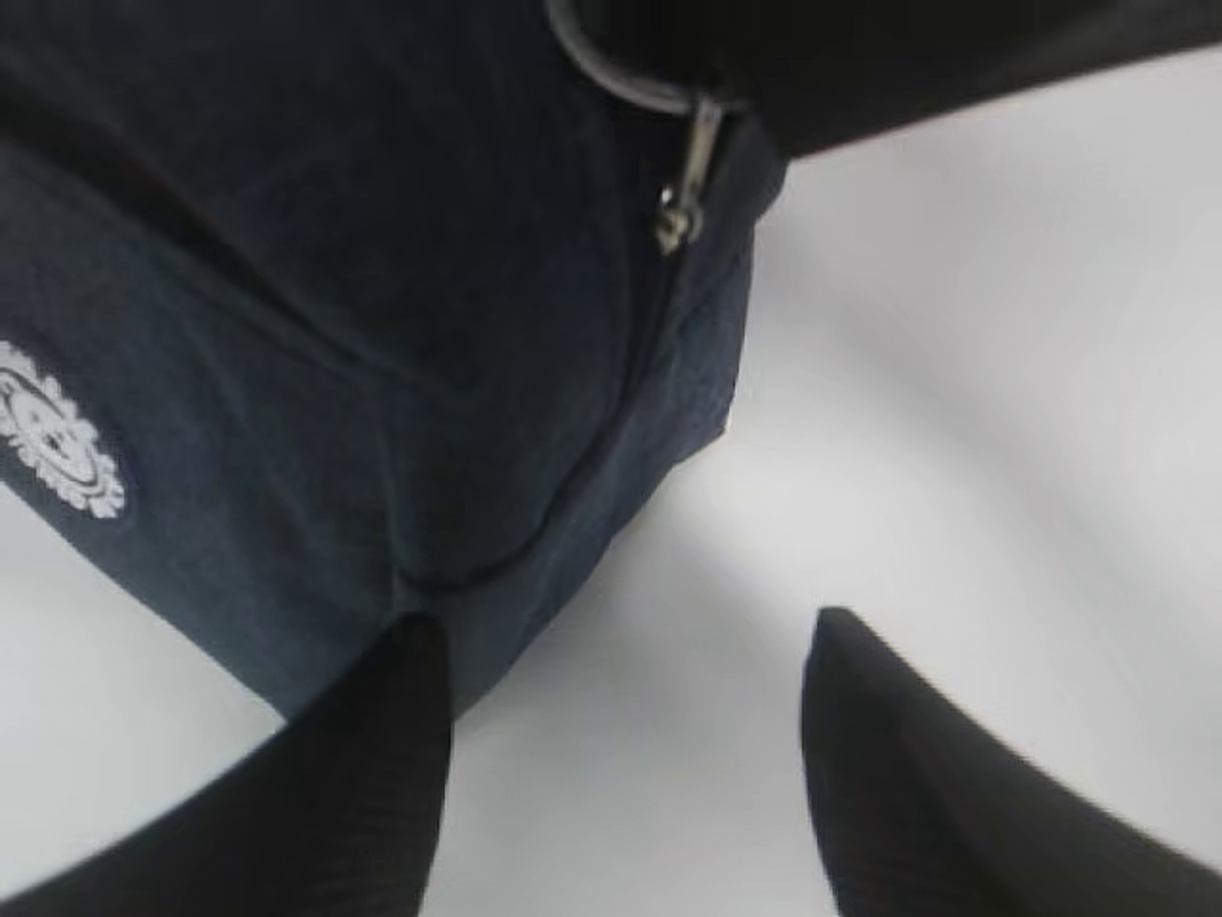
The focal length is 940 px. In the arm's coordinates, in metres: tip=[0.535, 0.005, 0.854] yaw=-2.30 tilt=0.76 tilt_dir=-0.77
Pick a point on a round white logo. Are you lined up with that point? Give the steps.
Round white logo: at (56, 457)
Where the gripper would land if lowered straight down: (605, 750)
Gap right in the image ≈ -0.090 m
Gap up in the image ≈ 0.038 m
Image right, in the arm's axes = (cos(yaw), sin(yaw)) = (cos(-2.30), sin(-2.30)) = (-0.666, -0.746)
Image up, in the arm's axes = (-sin(yaw), cos(yaw)) = (0.746, -0.666)
Move = gap right × image right + gap up × image up = -0.090 × (-0.666, -0.746) + 0.038 × (0.746, -0.666) = (0.088, 0.042) m
Target = tip + move = (0.535, 0.005) + (0.088, 0.042) = (0.623, 0.047) m
Length of the move = √(0.088² + 0.042²) = 0.098 m
Lined up (within 0.02 m)? 0.098 ≥ 0.02, so no
